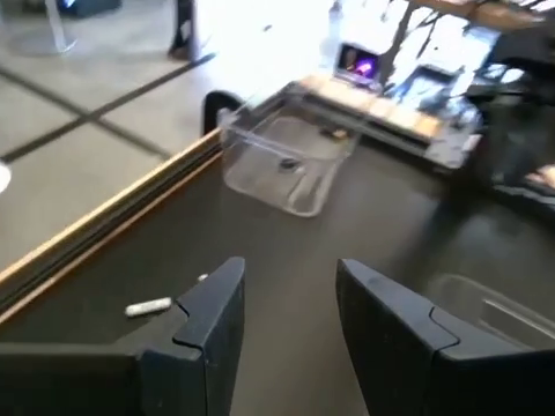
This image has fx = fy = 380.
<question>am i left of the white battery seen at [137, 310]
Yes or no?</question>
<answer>No.</answer>
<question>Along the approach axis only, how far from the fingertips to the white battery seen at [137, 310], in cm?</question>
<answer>Approx. 23.4 centimetres.</answer>
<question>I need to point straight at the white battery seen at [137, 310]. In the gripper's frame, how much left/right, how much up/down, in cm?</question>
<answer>Left: 13.7 centimetres / down: 17.5 centimetres.</answer>
